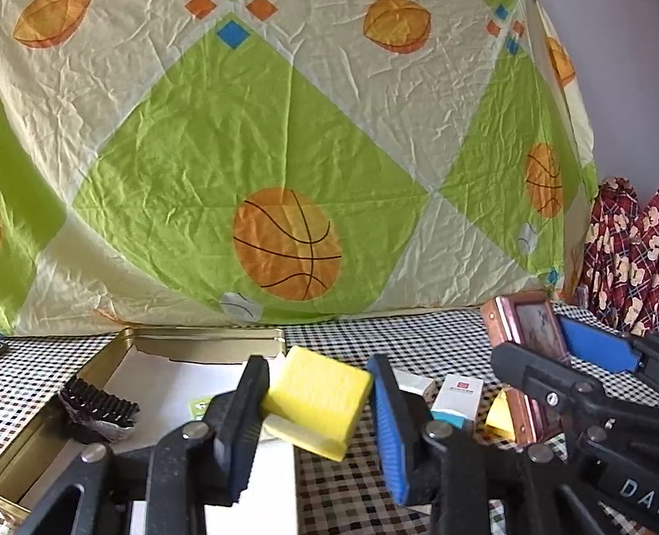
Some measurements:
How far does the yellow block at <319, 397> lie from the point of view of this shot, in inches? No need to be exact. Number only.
4

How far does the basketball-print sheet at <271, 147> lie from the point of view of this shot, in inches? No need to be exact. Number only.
17

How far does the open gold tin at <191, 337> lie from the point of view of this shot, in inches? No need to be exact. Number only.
15

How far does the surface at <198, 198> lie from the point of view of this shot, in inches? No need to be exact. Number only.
17

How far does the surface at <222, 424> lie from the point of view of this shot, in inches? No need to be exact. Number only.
3

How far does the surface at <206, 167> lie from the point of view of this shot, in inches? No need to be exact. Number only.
16

